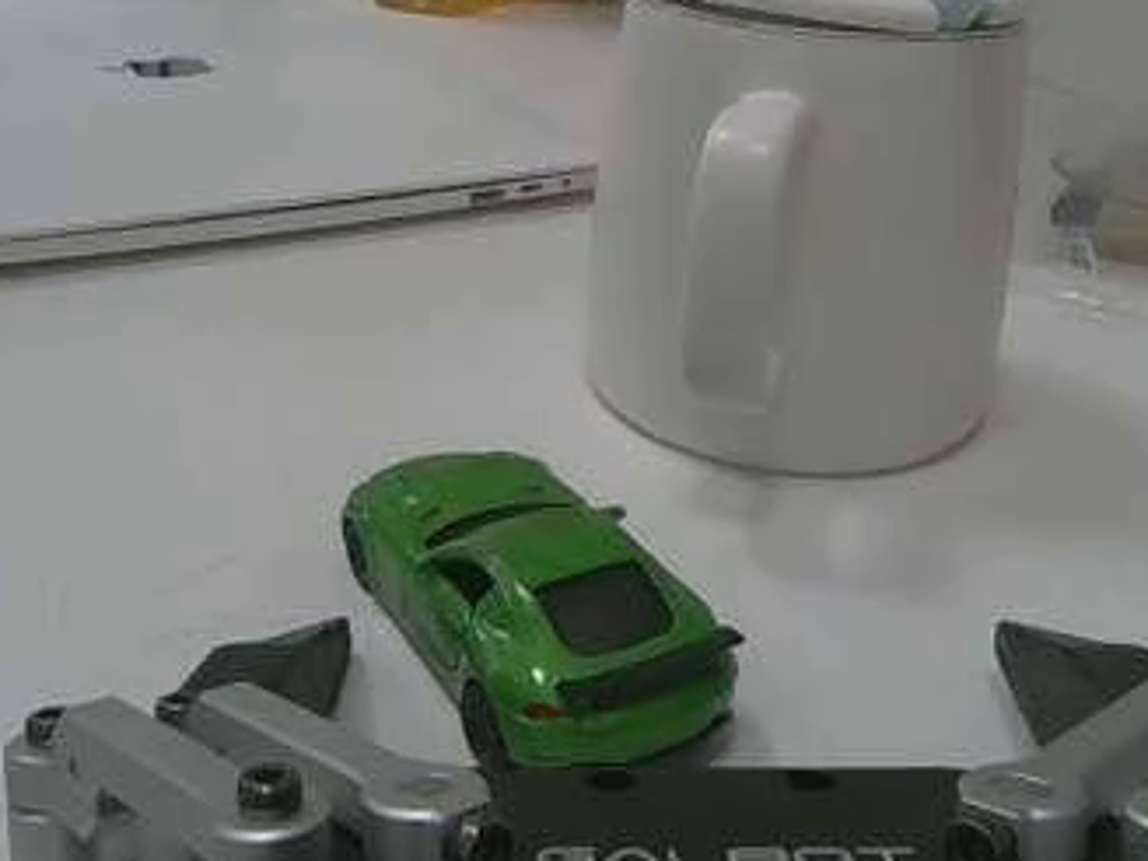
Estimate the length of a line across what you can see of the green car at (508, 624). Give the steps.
Physical size ≈ 3.5 cm
Opposite edges: (435, 675), (631, 539)
Size in the image = sqrt((631 - 435)^2 + (675 - 539)^2) = 239 px
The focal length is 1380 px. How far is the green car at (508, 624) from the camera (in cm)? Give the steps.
Distance = focal length * physical size / size in the image = 1380 * 3.5 / 239 = 20.2 cm
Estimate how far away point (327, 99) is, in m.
0.490
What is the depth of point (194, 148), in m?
0.424
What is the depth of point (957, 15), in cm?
25.0
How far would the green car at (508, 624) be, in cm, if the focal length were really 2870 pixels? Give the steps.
Distance = focal length * physical size / size in the image = 2870 * 3.5 / 239 = 42.0 cm
